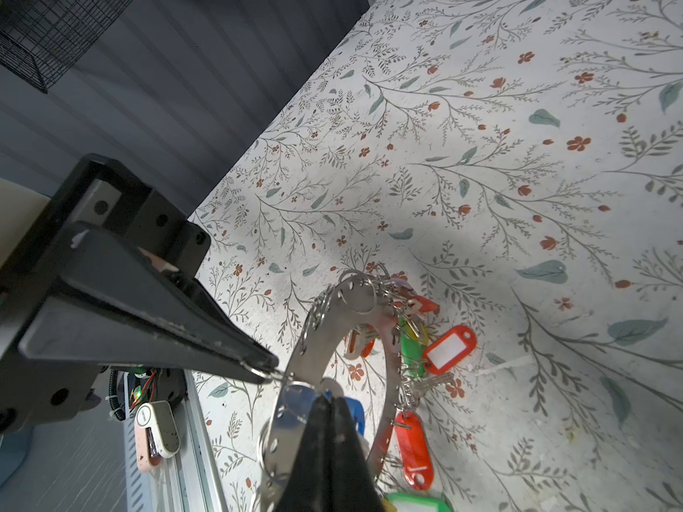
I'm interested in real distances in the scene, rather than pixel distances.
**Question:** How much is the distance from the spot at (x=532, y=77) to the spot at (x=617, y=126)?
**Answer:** approximately 4.2 in

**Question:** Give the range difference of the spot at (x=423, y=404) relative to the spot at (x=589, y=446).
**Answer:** approximately 2.1 in

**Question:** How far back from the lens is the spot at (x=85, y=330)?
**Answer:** approximately 3.7 in

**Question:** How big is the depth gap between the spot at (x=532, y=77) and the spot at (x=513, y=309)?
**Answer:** approximately 3.4 in

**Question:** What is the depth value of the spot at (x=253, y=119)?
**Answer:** approximately 25.2 in

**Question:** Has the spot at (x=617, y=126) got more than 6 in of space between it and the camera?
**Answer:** yes

